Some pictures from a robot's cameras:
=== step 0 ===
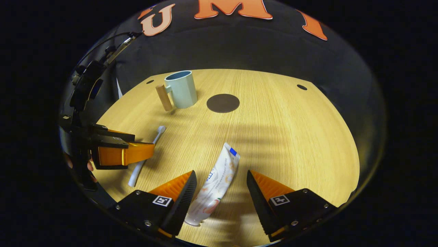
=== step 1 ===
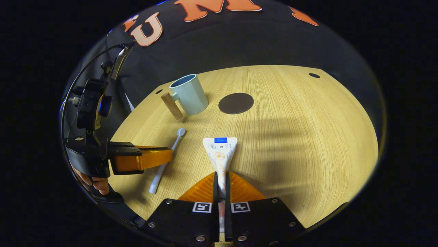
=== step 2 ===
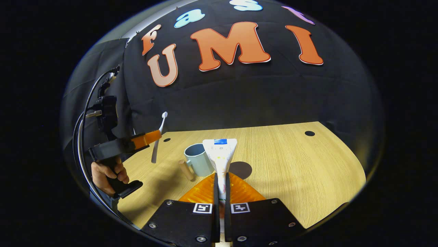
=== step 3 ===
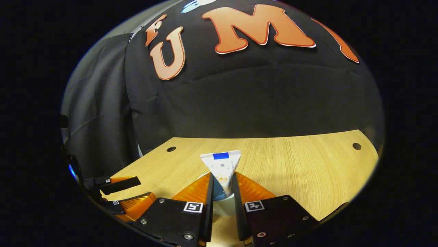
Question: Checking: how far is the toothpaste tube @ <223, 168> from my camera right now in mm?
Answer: roughly 135 mm

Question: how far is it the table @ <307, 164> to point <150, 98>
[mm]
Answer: roughly 788 mm

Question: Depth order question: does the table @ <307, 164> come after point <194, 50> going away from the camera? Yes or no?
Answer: no

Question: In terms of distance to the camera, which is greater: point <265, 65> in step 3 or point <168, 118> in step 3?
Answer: point <168, 118> in step 3

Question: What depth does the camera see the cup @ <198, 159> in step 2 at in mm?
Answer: roughly 264 mm

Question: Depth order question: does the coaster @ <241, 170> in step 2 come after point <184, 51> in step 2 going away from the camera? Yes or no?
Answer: no

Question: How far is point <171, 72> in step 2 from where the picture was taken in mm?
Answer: roughly 518 mm

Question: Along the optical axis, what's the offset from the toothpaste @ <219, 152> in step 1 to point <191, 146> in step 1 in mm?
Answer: roughly 54 mm

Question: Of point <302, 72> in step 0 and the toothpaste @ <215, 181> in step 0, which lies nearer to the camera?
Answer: the toothpaste @ <215, 181> in step 0

